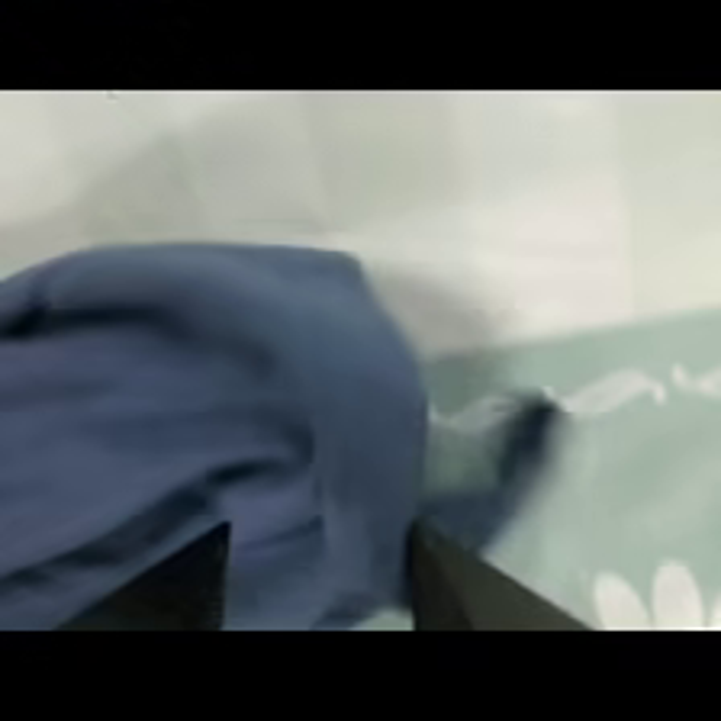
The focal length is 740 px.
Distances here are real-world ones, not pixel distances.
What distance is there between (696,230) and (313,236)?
0.109 meters

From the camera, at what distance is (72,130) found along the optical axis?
0.240m

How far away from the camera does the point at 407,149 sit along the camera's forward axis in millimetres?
216

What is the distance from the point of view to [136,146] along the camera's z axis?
0.236 metres

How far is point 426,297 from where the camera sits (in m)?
0.229

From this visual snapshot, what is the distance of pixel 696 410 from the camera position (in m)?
0.220

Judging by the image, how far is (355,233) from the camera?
0.228m

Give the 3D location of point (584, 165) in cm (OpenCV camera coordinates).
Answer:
(7.6, -6.5, 20.6)

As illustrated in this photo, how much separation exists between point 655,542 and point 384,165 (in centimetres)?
14.5

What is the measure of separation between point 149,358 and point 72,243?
0.052m

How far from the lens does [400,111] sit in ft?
0.698

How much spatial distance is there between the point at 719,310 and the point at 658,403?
1.23 inches

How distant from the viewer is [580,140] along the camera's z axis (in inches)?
8.02

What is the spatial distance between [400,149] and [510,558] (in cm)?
13.7

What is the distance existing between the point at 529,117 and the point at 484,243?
0.036 m

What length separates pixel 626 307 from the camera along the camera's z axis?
216mm

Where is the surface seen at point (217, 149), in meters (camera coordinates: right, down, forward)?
(-0.030, -0.078, 0.230)

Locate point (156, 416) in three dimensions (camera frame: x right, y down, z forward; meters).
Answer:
(-0.052, 0.005, 0.244)
